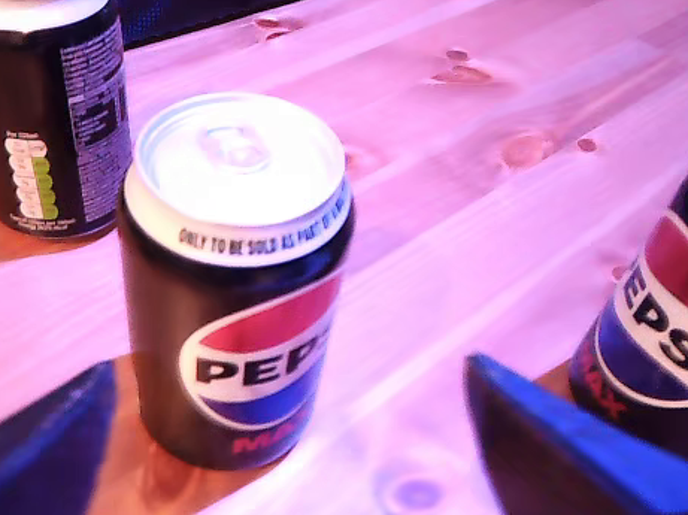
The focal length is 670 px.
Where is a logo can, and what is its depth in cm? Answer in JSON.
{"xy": [233, 284], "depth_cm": 16.2}
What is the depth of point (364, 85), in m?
0.418
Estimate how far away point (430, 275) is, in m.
0.305
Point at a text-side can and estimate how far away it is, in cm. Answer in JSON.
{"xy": [673, 314], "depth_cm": 20.2}
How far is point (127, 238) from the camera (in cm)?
17.3
